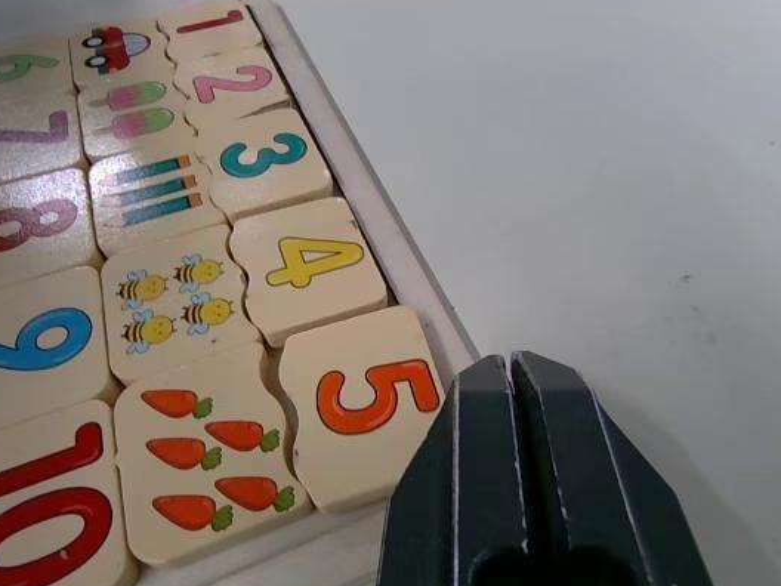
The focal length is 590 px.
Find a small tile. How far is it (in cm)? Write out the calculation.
Pixel: (309, 265)
Opposite edges: (247, 288), (366, 243)
Size in the image = sqrt((366 - 247)^2 + (288 - 243)^2) = 127 px
Real size: about 2.7 cm
Depth = focal length * real size / size in the image = 590 * 2.7 / 127 = 12.5 cm
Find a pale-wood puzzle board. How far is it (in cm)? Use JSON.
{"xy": [240, 481], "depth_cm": 9.7}
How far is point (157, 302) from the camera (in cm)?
11.9
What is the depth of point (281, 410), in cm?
10.5
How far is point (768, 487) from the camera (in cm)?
10.1
